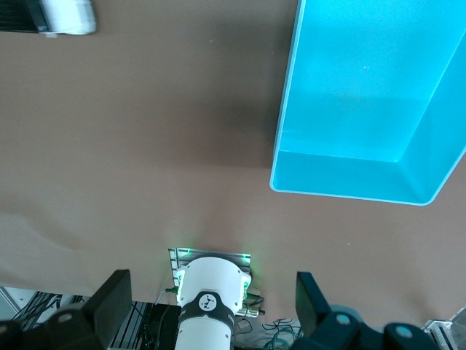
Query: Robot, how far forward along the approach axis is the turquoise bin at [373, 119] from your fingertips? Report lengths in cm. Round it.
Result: 29
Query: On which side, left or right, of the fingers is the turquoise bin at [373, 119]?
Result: right
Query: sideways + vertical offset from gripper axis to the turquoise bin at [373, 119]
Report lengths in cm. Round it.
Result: right by 23, up by 12
